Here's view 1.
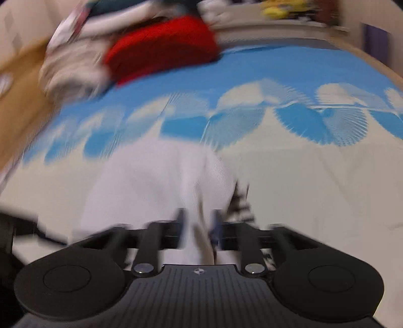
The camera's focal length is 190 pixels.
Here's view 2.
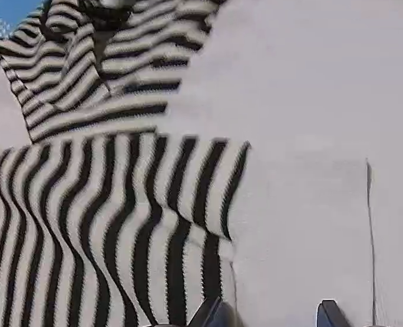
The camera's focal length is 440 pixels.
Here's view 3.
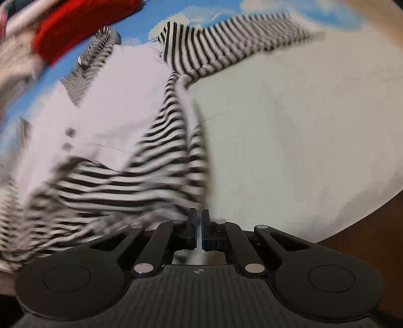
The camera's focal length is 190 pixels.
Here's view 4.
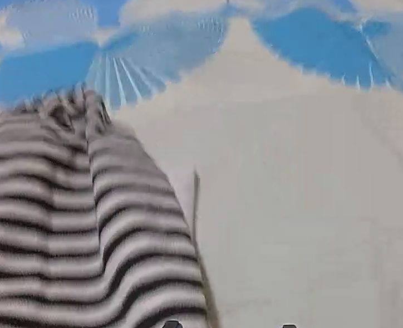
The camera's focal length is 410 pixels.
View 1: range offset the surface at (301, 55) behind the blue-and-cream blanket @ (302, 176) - 0.380 m
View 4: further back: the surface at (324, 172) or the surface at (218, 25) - the surface at (218, 25)
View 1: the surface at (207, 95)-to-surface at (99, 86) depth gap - 0.265 m
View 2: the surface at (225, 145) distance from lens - 0.219 m
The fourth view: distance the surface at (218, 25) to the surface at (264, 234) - 0.274 m
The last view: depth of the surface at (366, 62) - 0.383 m
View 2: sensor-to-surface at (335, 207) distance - 0.182 m
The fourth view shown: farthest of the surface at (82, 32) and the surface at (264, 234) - the surface at (82, 32)
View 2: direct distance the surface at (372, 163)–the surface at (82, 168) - 0.154 m
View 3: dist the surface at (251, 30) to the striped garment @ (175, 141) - 0.305 m
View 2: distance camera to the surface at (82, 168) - 0.243 m
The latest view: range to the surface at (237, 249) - 0.247 m
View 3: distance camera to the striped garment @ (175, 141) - 0.231 m
